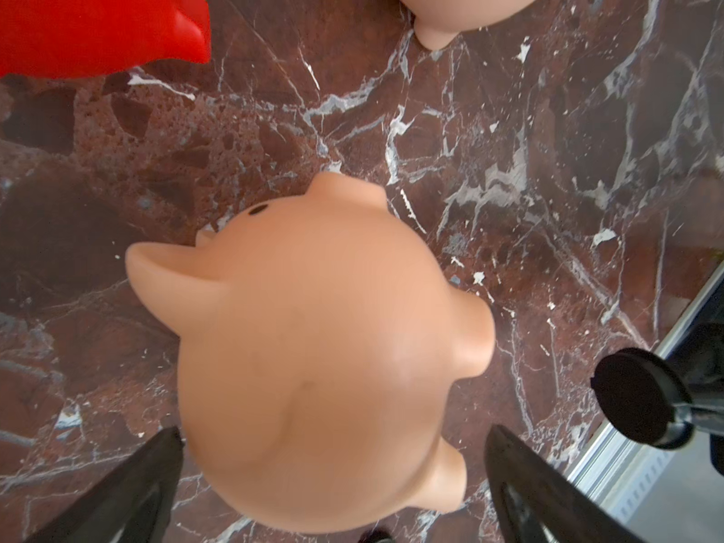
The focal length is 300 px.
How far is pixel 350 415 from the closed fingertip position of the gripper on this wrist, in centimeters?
2.2

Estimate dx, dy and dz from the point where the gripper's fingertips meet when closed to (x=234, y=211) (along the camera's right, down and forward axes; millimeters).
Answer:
(-57, -79, 57)

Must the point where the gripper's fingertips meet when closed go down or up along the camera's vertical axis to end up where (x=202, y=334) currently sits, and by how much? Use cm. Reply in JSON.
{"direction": "up", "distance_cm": 3.4}

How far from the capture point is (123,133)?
127mm

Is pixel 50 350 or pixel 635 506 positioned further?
pixel 635 506

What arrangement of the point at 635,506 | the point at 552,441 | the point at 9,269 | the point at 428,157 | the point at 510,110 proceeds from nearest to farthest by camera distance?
the point at 9,269 → the point at 428,157 → the point at 510,110 → the point at 552,441 → the point at 635,506

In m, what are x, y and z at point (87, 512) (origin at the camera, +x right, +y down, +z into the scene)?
(-0.058, 0.047, 0.058)

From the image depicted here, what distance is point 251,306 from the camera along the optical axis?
0.257ft

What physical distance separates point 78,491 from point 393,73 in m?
0.27

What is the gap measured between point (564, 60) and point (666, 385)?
210mm

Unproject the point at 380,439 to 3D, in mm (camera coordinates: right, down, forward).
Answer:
(5, 42, 83)

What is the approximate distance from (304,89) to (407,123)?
6.4 cm

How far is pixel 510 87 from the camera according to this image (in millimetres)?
213

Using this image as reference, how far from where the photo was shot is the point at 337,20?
15.9 centimetres

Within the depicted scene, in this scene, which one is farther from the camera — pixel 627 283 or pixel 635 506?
pixel 635 506

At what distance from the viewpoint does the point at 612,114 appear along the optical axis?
25.8 centimetres

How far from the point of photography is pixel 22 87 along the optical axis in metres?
0.11

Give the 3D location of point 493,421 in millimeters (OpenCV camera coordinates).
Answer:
(104, 113, 258)

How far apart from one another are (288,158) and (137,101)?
0.07 metres

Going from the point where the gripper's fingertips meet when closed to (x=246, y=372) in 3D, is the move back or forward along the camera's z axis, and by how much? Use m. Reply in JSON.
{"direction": "back", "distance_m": 0.017}

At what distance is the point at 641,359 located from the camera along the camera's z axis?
0.425ft

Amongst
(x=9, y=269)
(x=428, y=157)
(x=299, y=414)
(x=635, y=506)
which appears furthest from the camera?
(x=635, y=506)

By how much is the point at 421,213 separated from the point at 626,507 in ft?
1.32

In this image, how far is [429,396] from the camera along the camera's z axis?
8.9 cm

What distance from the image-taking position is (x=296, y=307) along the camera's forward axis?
0.08m

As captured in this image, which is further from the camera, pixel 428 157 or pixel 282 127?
pixel 428 157

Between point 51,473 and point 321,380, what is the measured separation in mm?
165
